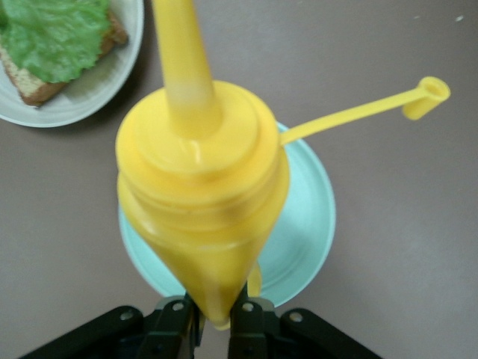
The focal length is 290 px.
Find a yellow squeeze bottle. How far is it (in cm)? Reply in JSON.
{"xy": [203, 177], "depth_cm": 7.2}
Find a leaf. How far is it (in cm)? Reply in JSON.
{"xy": [52, 37], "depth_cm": 23.5}
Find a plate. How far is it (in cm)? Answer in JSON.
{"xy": [90, 91], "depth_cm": 26.4}
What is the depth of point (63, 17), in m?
0.230
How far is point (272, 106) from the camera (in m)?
0.273
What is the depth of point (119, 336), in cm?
10.1
